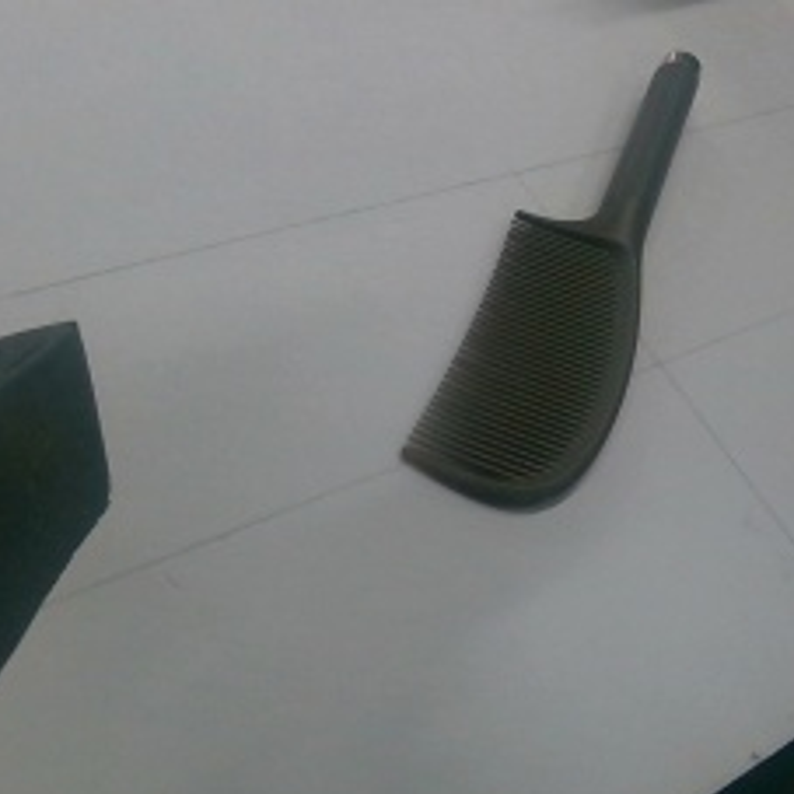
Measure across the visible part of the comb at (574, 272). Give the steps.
Real size ≈ 5.1 cm
Endpoints: (504, 239), (639, 304)
Size in pixels = √((639 - 504)² + (304 - 239)²) = 150 px
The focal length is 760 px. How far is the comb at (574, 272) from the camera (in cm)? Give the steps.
Depth = focal length × real size / size in pixels = 760 × 5.1 / 150 = 25.8 cm
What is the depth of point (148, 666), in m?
0.173
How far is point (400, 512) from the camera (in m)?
0.204
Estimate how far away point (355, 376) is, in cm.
22.4
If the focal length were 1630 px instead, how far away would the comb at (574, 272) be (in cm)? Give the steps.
Depth = focal length × real size / size in pixels = 1630 × 5.1 / 150 = 55.4 cm
